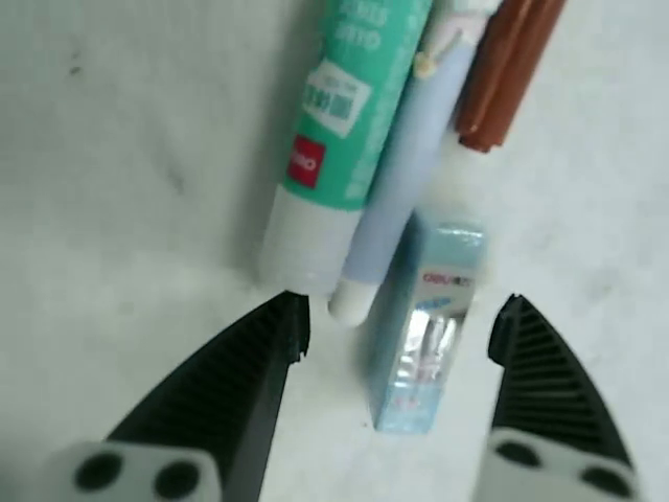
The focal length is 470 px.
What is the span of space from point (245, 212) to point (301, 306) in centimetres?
3.6

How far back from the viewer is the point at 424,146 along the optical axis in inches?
5.32

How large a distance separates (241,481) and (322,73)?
9.6 cm

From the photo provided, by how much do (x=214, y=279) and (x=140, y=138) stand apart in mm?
49

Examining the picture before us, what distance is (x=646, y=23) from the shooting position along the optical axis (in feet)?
0.46

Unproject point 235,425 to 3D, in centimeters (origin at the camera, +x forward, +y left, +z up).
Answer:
(8.8, 2.0, -3.2)

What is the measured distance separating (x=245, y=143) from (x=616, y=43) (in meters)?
0.12

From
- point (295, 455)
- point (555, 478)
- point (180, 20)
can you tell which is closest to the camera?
point (555, 478)

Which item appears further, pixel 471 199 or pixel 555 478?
pixel 471 199

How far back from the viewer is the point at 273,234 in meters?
0.14

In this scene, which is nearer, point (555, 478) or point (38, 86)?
point (555, 478)

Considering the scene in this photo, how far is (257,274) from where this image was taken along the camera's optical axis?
6.22 inches

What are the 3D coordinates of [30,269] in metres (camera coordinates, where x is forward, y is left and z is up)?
(0.150, 0.099, -0.006)

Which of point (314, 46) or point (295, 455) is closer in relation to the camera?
point (314, 46)

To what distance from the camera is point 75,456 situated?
2.94 inches

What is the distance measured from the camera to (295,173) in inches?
5.18

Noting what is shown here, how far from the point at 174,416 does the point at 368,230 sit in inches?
3.02

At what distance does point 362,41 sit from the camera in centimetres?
11.7

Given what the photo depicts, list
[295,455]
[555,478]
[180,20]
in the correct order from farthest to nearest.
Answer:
[295,455]
[180,20]
[555,478]

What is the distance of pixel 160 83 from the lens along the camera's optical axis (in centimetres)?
13.3

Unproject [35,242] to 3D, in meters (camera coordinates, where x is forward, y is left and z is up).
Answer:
(0.146, 0.096, 0.003)

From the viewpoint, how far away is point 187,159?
0.467ft

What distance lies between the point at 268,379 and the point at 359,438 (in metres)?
0.10
